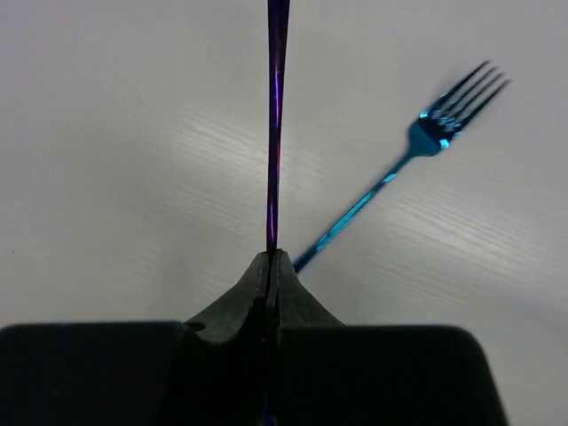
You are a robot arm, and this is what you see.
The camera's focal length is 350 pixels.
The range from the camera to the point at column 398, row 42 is 8in.
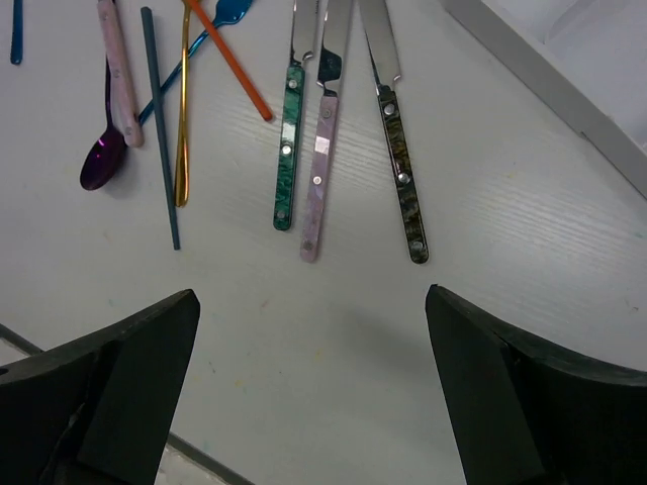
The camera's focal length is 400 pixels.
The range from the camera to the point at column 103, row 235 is 13in.
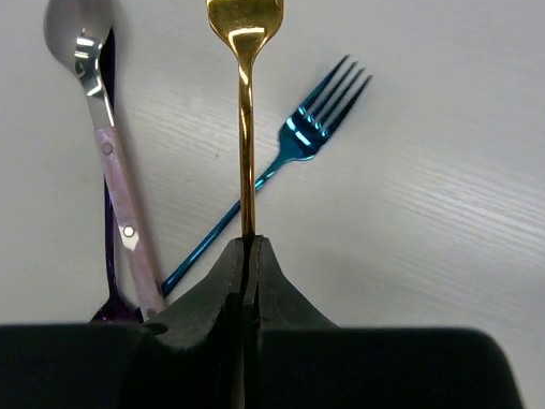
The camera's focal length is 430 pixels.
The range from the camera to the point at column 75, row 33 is 9in.
